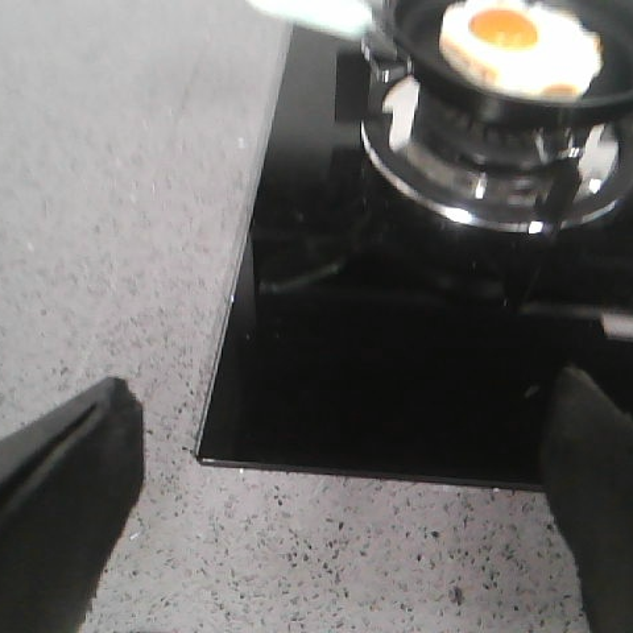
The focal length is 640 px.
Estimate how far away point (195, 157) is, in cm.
39.6
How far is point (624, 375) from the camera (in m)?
0.313
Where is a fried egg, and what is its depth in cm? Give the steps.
Position in the image: (521, 49)
Endpoints: (439, 39), (601, 57)
Apparent size = sqrt((601 - 439)^2 + (57 - 39)^2) = 163 px
True size: about 9.1 cm
Distance = focal length * true size / apparent size = 640 * 9.1 / 163 = 35.7 cm
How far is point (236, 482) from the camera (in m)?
0.267
